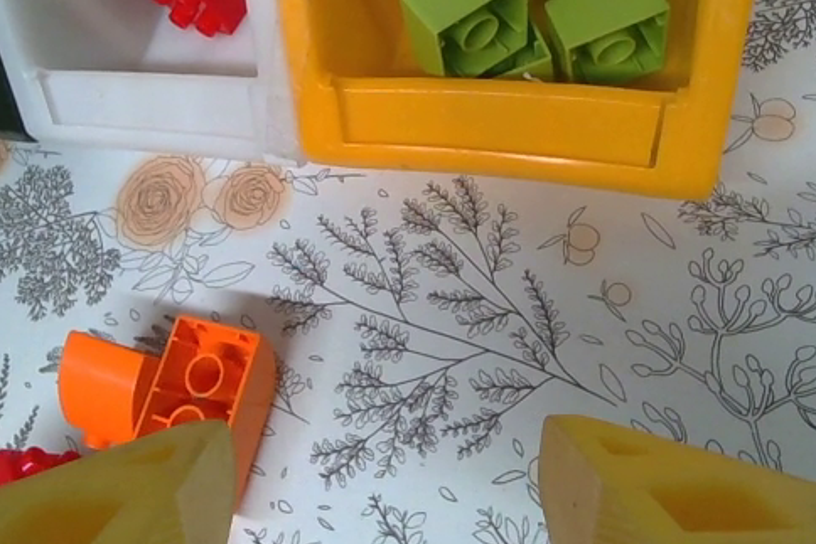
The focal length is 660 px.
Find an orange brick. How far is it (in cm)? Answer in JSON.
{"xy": [181, 384], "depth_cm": 20.6}
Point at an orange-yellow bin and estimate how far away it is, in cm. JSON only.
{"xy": [493, 123], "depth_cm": 18.2}
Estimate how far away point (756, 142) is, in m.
0.20
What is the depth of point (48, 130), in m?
0.25
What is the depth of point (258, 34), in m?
0.19
